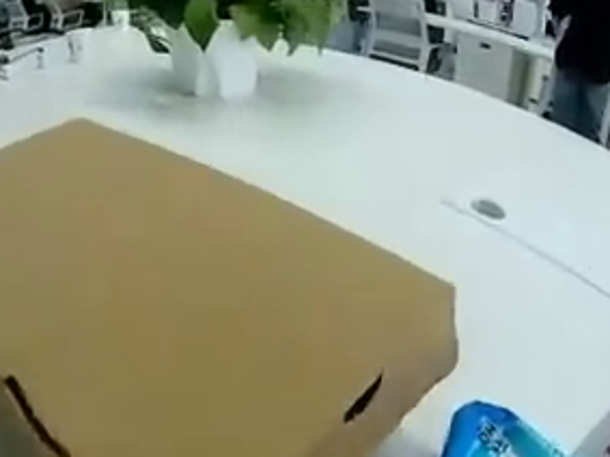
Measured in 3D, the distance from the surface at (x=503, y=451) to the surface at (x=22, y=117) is 29.6 in.
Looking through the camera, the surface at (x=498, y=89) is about 112.2 in away.
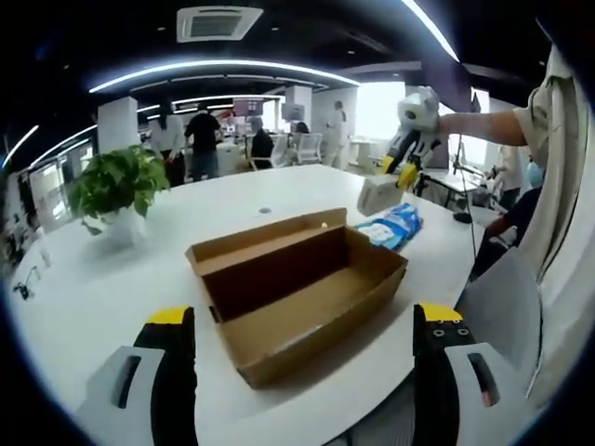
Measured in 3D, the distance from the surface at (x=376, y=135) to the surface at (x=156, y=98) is 258.1 in.
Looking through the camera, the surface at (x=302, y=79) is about 191.1 in away.
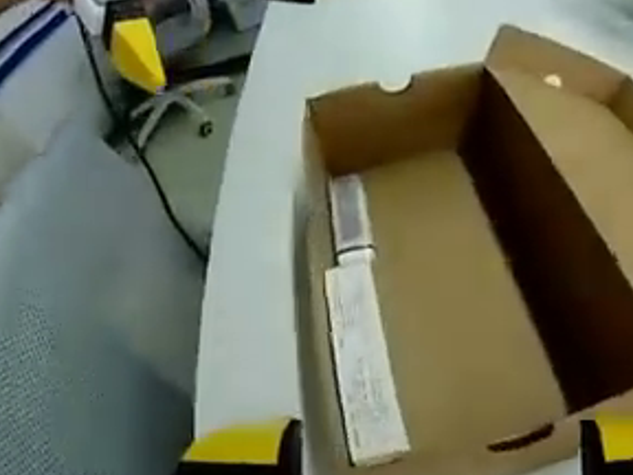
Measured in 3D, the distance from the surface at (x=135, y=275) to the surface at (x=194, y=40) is 72.2 in.
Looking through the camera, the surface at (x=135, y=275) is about 13.5 in away.
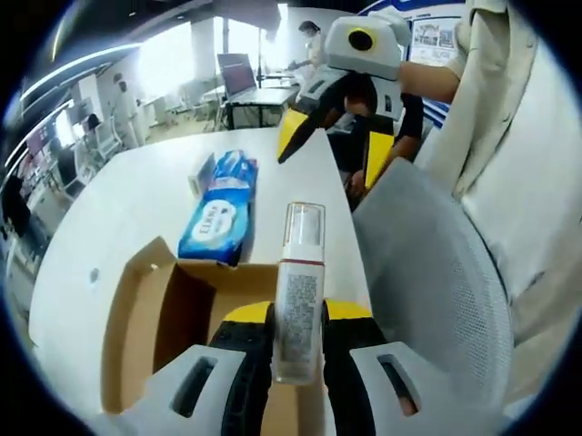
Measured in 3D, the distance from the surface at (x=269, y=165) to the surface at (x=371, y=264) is 14.4 in.
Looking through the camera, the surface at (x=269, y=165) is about 20.4 in away.
